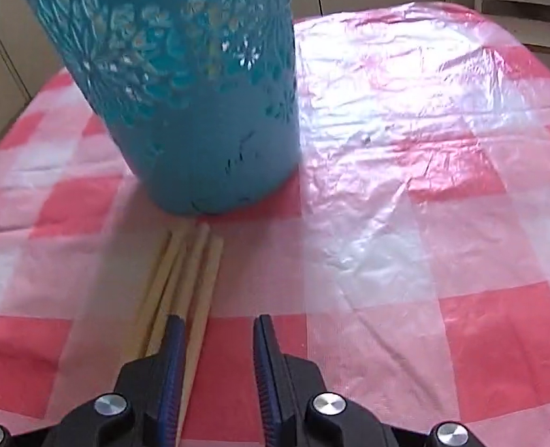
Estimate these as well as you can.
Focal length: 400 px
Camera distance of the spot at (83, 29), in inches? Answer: Around 5.1in
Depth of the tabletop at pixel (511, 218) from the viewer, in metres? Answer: Around 0.181m
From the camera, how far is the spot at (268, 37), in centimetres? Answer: Around 16.0cm
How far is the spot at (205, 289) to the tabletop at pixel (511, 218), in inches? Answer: Around 6.2in
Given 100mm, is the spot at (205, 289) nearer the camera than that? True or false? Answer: False
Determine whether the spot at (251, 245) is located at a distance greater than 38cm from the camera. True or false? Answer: False
